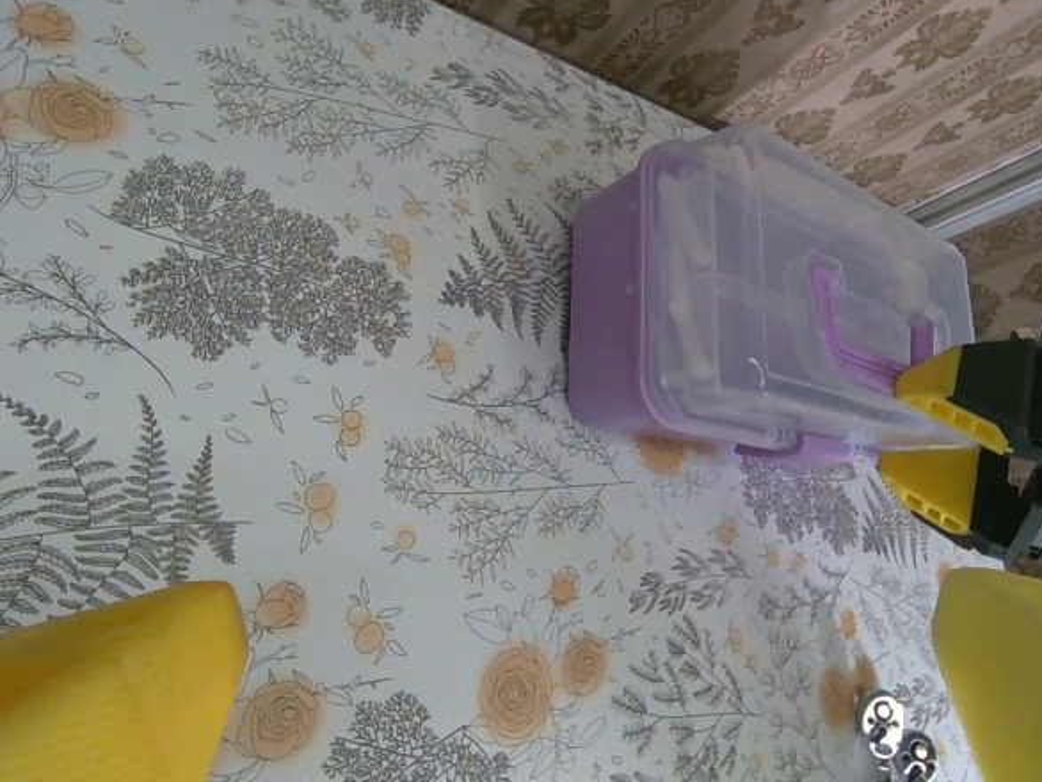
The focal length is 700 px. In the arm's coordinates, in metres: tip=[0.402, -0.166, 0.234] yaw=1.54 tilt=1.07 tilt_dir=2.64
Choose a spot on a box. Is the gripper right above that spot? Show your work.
Box: pixel (747, 294)
Spot straight below the gripper: (200, 661)
Offset right in the image ≈ 0.190 m
Offset up in the image ≈ 0.166 m
Image right, in the arm's axes = (cos(yaw), sin(yaw)) = (cos(1.54), sin(1.54)) = (0.031, 1.000)
Image up, in the arm's axes = (-sin(yaw), cos(yaw)) = (-1.000, 0.031)
Move = offset right · image right + offset up · image up = 0.190 · (0.031, 1.000) + 0.166 · (-1.000, 0.031) = (-0.160, 0.195) m
Goal = tip + move = (0.402, -0.166) + (-0.160, 0.195) = (0.242, 0.029) m
Distance to move = √((-0.160)² + 0.195²) = 0.252 m
Lined up (within 0.02 m)? 0.252 ≥ 0.02, so no
